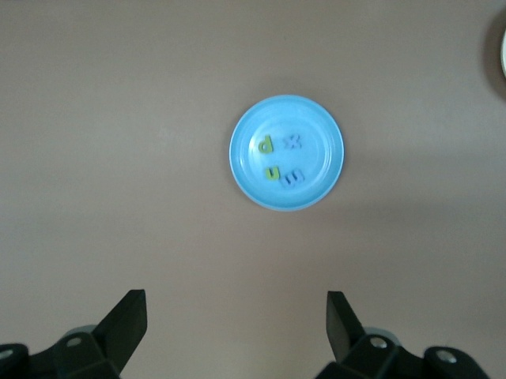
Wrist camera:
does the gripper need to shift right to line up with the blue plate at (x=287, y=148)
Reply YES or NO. YES
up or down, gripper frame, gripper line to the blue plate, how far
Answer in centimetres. 10.9 centimeters up
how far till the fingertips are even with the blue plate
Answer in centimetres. approx. 40.1 centimeters
